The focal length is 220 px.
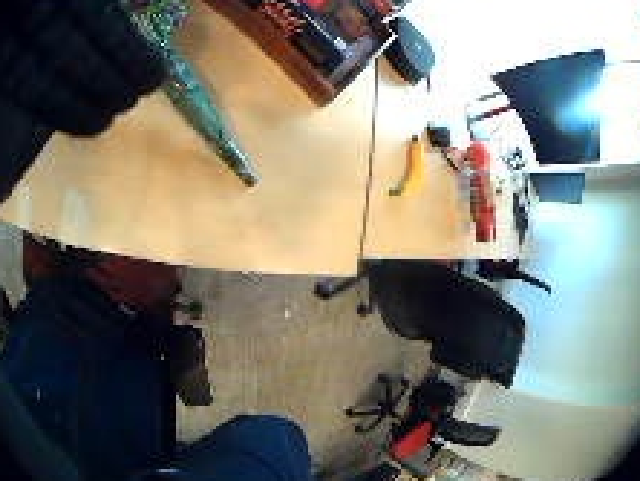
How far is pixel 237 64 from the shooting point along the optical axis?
24.2 cm

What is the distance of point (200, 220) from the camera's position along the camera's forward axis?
255mm

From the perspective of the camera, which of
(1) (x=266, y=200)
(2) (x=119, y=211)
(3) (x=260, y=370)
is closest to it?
(2) (x=119, y=211)

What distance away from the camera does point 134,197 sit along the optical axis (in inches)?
8.20

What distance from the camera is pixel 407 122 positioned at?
1.450 feet

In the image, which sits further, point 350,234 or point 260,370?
point 260,370

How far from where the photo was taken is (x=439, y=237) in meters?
0.557

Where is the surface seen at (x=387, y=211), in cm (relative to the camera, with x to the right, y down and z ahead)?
(13.7, -5.5, 43.7)

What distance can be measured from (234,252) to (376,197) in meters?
0.274

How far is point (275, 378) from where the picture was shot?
1.543 meters

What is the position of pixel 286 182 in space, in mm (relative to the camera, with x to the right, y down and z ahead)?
(-48, -82, 311)

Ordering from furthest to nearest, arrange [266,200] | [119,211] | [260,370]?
[260,370]
[266,200]
[119,211]

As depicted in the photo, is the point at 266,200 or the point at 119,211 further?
the point at 266,200

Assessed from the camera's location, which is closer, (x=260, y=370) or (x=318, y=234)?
(x=318, y=234)

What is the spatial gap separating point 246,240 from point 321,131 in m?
0.209

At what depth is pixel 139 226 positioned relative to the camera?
21.8 cm

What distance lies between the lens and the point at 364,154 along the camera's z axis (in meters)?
0.383

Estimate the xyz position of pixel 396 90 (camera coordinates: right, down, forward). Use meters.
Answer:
(0.180, -0.332, 0.414)

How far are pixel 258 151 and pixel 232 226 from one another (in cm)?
10.8

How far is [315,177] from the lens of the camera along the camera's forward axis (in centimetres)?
33.5

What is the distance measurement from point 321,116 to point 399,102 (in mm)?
229

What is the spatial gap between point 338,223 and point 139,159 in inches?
11.90

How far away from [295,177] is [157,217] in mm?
196
